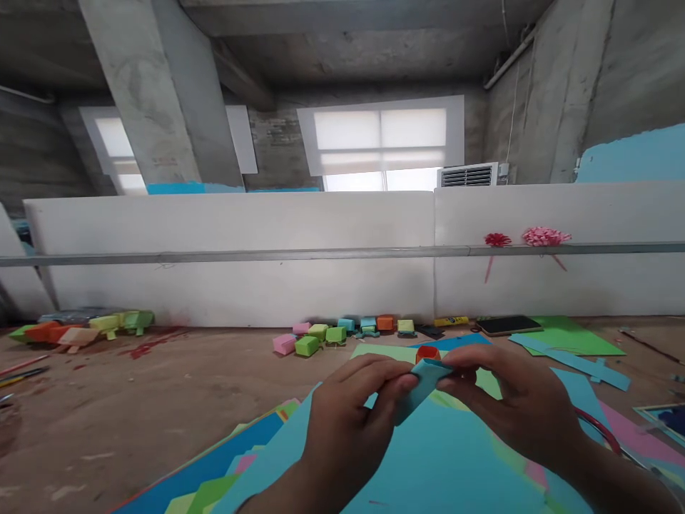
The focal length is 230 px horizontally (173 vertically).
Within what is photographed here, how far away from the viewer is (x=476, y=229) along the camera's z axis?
56.1 cm

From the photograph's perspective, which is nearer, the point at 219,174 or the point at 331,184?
the point at 219,174

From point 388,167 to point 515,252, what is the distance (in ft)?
11.56

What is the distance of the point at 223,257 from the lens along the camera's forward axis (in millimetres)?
708

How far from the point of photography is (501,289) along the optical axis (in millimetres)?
580

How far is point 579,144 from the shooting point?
4.404 feet

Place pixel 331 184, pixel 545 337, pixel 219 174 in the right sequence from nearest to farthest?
pixel 545 337 → pixel 219 174 → pixel 331 184

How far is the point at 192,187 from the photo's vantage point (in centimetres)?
207.8

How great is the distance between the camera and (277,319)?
0.72 meters

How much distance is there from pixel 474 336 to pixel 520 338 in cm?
11.1

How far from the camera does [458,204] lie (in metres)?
0.57

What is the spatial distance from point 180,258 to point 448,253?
73.5cm

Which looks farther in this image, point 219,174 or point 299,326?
point 219,174

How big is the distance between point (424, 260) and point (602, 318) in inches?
23.51

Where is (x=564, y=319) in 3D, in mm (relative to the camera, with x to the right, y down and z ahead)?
(650, 244, 550)

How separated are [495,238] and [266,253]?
62.8 cm

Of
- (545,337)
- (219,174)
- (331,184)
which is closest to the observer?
(545,337)

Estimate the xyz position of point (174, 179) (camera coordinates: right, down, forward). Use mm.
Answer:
(-1343, -855, 2208)

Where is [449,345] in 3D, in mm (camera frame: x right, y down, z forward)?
(262, 285, 512)

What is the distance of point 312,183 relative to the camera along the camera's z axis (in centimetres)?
368.8

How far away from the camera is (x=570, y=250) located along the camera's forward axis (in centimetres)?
48.7

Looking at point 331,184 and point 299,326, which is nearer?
point 299,326

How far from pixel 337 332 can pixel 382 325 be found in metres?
0.12
